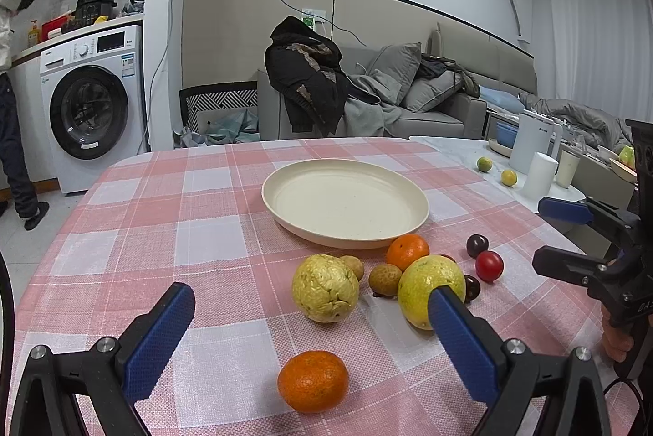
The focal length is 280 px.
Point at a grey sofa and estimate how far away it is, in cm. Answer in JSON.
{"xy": [432, 105], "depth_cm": 156.9}
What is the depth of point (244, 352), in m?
0.165
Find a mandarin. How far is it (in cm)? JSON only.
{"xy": [313, 381], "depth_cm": 12.0}
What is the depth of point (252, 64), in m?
1.684
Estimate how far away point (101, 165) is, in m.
1.129
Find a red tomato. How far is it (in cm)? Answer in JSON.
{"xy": [489, 266], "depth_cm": 21.9}
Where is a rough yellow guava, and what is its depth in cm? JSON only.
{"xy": [325, 288], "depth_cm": 17.1}
